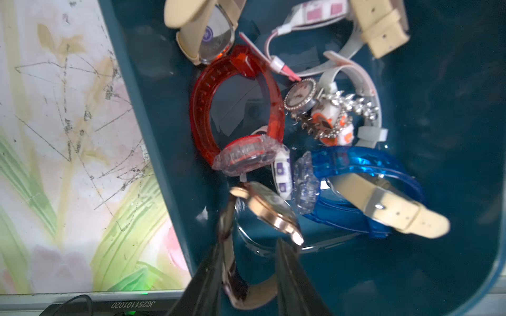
Input: For the dark teal tray near (438, 82), give the up-or-down offset from the gripper's boresight in the wrist image.
a: 0.076 m up b: 0.076 m down
Output: a
Input: Lateral offset direction of the dark teal tray near (438, 82) relative to the TCP: left or right?
a: right b: left
Output: a
Input: How far must you still advance to be level with the dark teal tray near (438, 82)?
a: 0.046 m b: 0.068 m
Output: a
